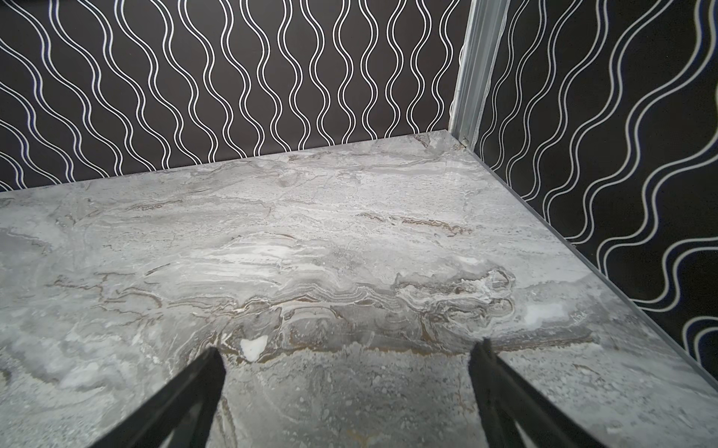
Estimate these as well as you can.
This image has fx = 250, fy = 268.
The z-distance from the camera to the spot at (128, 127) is 41 centimeters.
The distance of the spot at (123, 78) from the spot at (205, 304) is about 37 centimeters.
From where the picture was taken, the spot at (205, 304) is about 23 centimeters away.
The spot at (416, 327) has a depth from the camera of 20 centimeters.
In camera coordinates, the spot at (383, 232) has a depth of 27 centimeters.
